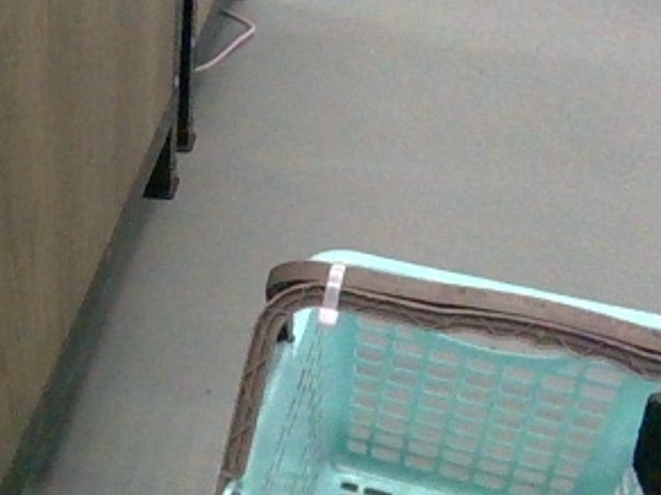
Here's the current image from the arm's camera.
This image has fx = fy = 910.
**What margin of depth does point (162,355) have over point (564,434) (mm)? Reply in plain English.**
That's about 180 millimetres.

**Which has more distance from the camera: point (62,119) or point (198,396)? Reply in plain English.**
Looks like point (198,396).

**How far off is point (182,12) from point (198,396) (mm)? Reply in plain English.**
Around 518 millimetres, point to point.

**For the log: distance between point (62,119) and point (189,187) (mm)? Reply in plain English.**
My estimate is 578 millimetres.

